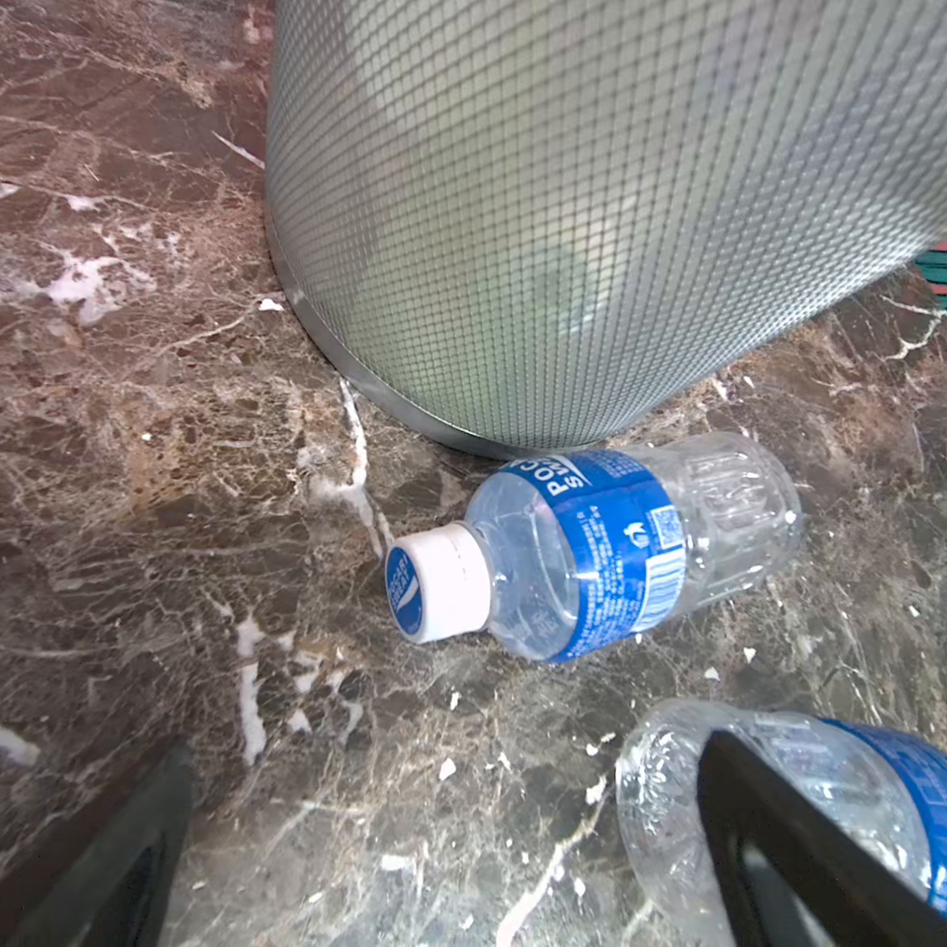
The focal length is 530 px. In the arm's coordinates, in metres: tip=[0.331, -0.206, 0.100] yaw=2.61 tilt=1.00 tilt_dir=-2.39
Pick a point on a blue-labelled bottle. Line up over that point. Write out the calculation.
Blue-labelled bottle: pixel (596, 544)
Going straight down, the gripper lands at: (324, 759)
Error right in the image ≈ 0.060 m
Error up in the image ≈ 0.052 m
Image right, in the arm's axes = (cos(yaw), sin(yaw)) = (cos(2.61), sin(2.61)) = (-0.862, 0.507)
Image up, in the arm's axes = (-sin(yaw), cos(yaw)) = (-0.507, -0.862)
Move = error right × image right + error up × image up = 0.060 × (-0.862, 0.507) + 0.052 × (-0.507, -0.862) = (-0.078, -0.014) m
Goal = tip + move = (0.331, -0.206) + (-0.078, -0.014) = (0.253, -0.220) m
Distance to move = √((-0.078)² + (-0.014)²) = 0.079 m
Lined up before the move (within 0.02 m)? 0.079 ≥ 0.02, so no
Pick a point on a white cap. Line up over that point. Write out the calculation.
White cap: pixel (438, 577)
Going straight down, the gripper lands at: (324, 759)
Error right in the image ≈ 0.016 m
Error up in the image ≈ 0.043 m
Image right, in the arm's axes = (cos(yaw), sin(yaw)) = (cos(2.61), sin(2.61)) = (-0.862, 0.507)
Image up, in the arm's axes = (-sin(yaw), cos(yaw)) = (-0.507, -0.862)
Move = error right × image right + error up × image up = 0.016 × (-0.862, 0.507) + 0.043 × (-0.507, -0.862) = (-0.036, -0.029) m
Goal = tip + move = (0.331, -0.206) + (-0.036, -0.029) = (0.295, -0.235) m
Distance to move = √((-0.036)² + (-0.029)²) = 0.046 m
Lined up before the move (within 0.02 m)? 0.046 ≥ 0.02, so no
